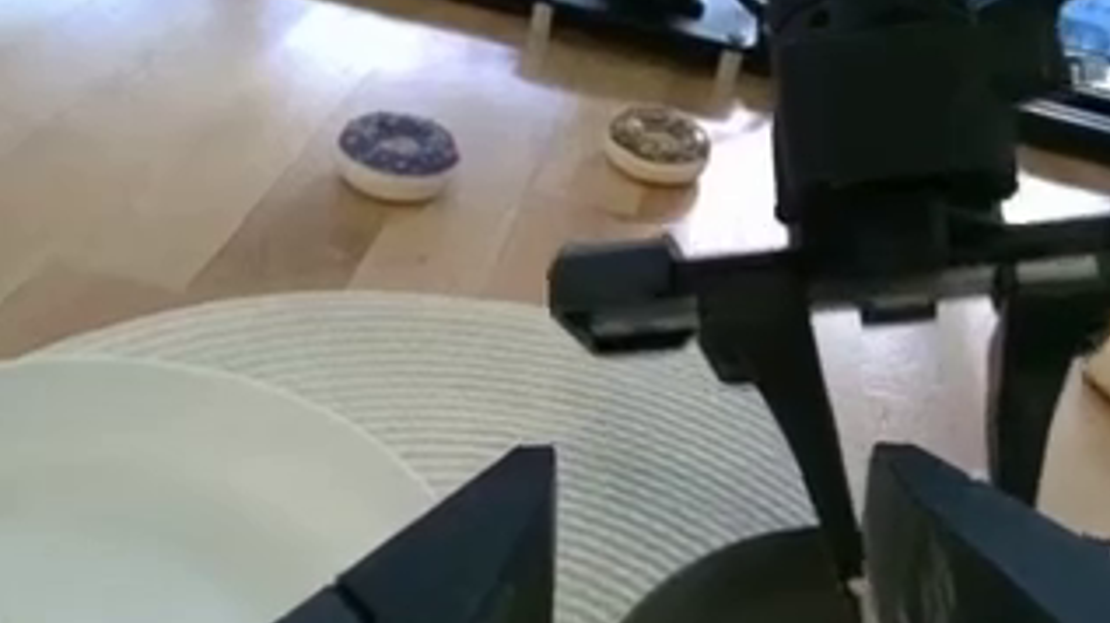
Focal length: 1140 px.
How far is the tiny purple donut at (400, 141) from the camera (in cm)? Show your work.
True span: about 4.4 cm
Edges: (341, 143), (453, 143)
Span in pixels = 453 - 341 = 112 px
Depth = focal length * true span / span in pixels = 1140 * 4.4 / 112 = 44.8 cm
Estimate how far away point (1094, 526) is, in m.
0.367
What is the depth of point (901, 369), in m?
0.422
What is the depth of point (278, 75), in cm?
51.8
